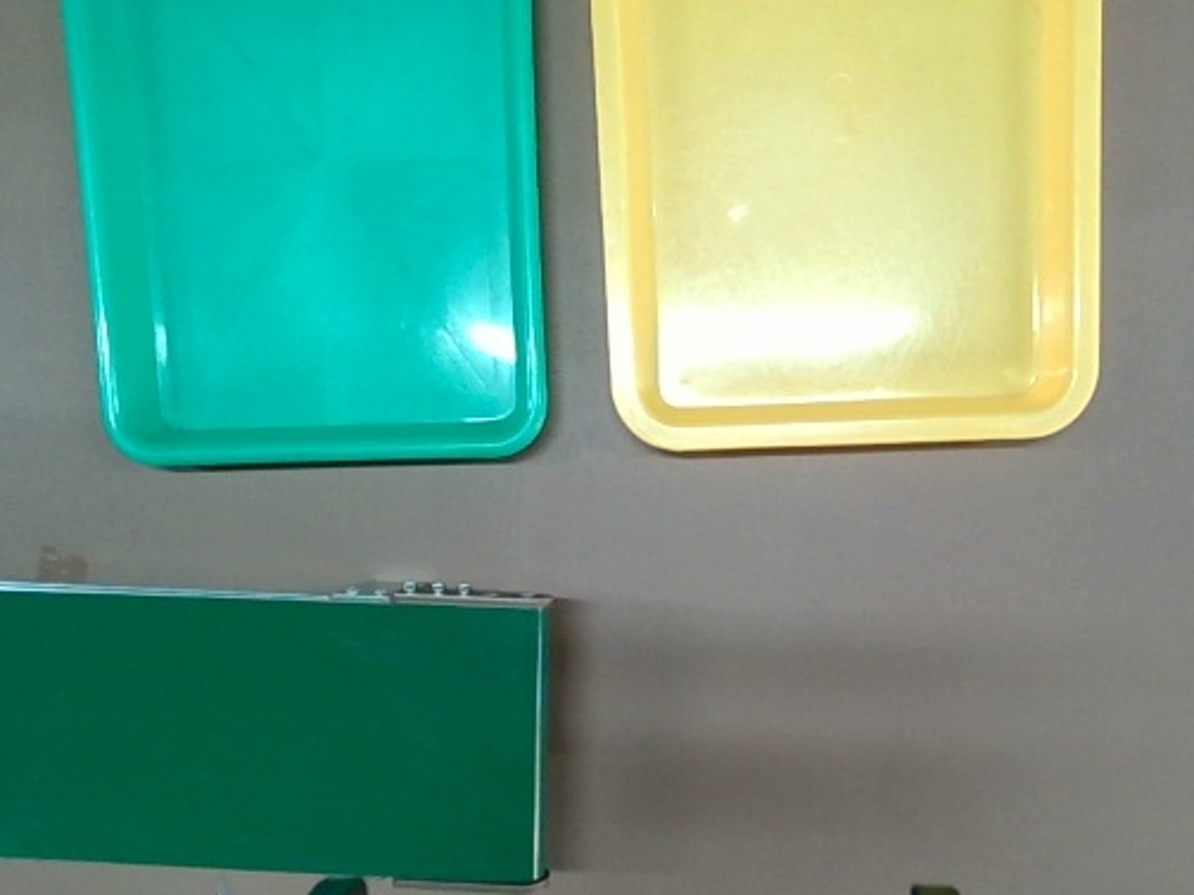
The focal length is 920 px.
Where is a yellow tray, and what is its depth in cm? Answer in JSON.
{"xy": [853, 183], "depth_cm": 51.2}
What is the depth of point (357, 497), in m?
0.538
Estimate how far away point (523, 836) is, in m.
0.491
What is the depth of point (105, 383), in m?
0.512
